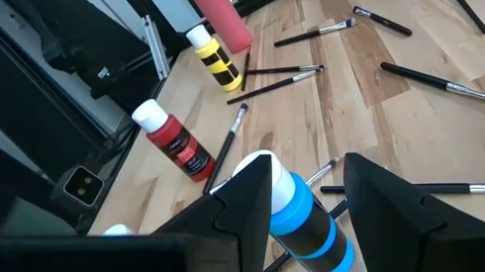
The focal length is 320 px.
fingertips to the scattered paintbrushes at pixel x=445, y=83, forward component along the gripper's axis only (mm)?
about 167 mm
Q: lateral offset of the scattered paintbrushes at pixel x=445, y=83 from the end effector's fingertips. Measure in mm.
right: 128 mm
